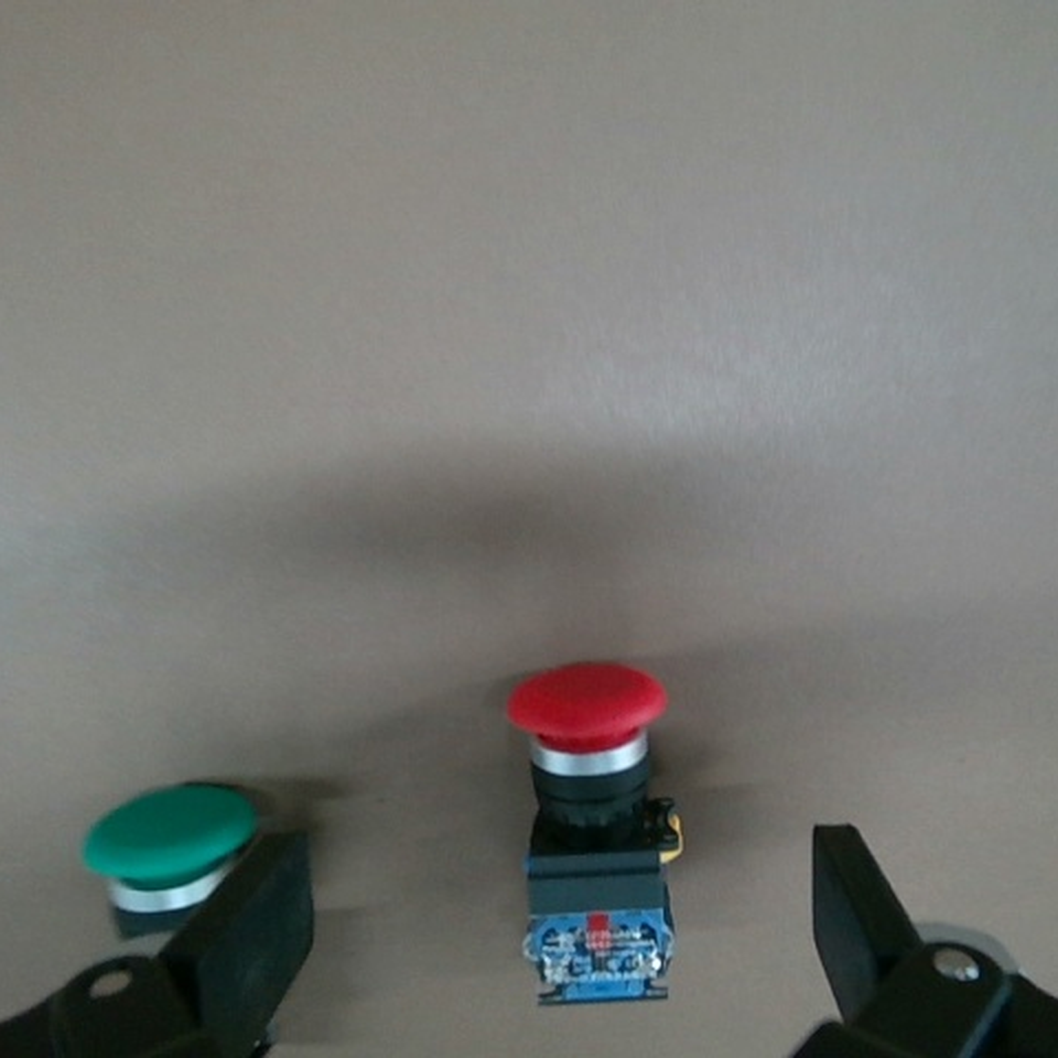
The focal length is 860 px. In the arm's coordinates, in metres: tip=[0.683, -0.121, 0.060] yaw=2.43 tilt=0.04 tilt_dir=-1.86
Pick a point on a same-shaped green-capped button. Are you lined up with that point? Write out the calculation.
Same-shaped green-capped button: pixel (168, 851)
Where the gripper would land: (574, 767)
Offset right in the image: about -0.100 m
Offset up in the image: about -0.020 m
Image right, in the arm's axes = (cos(yaw), sin(yaw)) = (cos(2.43), sin(2.43)) = (-0.757, 0.653)
Image up, in the arm's axes = (-sin(yaw), cos(yaw)) = (-0.653, -0.757)
Move = offset right * image right + offset up * image up = -0.100 * (-0.757, 0.653) + (-0.020) * (-0.653, -0.757) = (0.089, -0.050) m
New position = tip + move = (0.683, -0.121) + (0.089, -0.050) = (0.772, -0.171) m
Length of the move = sqrt(0.089^2 + (-0.050)^2) = 0.102 m
Lined up (within 0.02 m)? 0.102 >= 0.02, so no
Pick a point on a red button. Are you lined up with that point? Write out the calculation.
Red button: pixel (587, 838)
Where the gripper would land: (574, 767)
Offset right in the image: about 0.003 m
Offset up in the image: about -0.020 m
Image right, in the arm's axes = (cos(yaw), sin(yaw)) = (cos(2.43), sin(2.43)) = (-0.757, 0.653)
Image up, in the arm's axes = (-sin(yaw), cos(yaw)) = (-0.653, -0.757)
Move = offset right * image right + offset up * image up = 0.003 * (-0.757, 0.653) + (-0.020) * (-0.653, -0.757) = (0.011, 0.017) m
New position = tip + move = (0.683, -0.121) + (0.011, 0.017) = (0.694, -0.104) m
Length of the move = sqrt(0.011^2 + 0.017^2) = 0.02025 m
Lined up (within 0.02 m)? 0.02025 >= 0.02, so no
